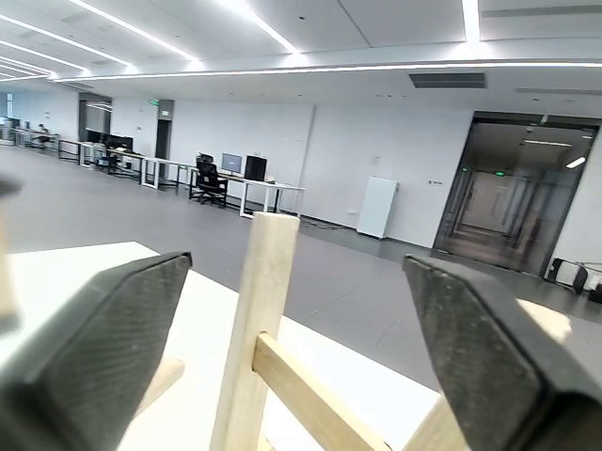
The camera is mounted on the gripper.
Can you tell how far the point at [277, 280] is from the camera? Tell me briefly.
=> 217 millimeters from the camera.
I want to know how far the point at [414, 407] is from the camera. Tell me briefly.
=> Somewhere near 368 millimeters.
Next: the point at [132, 247] or the point at [267, 307], which is closer to the camera? Tell me briefly.
=> Going with the point at [267, 307].
Depth-wise, the point at [551, 412] or the point at [277, 262]: which comes first? Tell me briefly.
=> That's the point at [551, 412].
